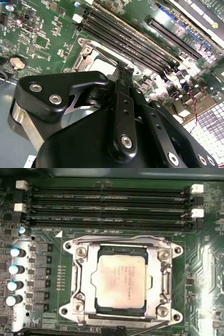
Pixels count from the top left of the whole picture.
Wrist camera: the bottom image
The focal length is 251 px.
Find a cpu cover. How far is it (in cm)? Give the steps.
Location: (160, 279)
Endpoints: (72, 281), (171, 282)
Size in pixels = √((171 − 72)² + (282 − 281)²) = 99 px
Actual size ≈ 8.2 cm
Depth = focal length × actual size / size in pixels = 251 × 8.2 / 99 = 20.8 cm
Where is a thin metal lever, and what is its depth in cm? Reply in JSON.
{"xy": [151, 326], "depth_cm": 20.5}
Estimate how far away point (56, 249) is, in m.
0.219
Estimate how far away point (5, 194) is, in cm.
22.8
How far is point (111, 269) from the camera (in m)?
0.206
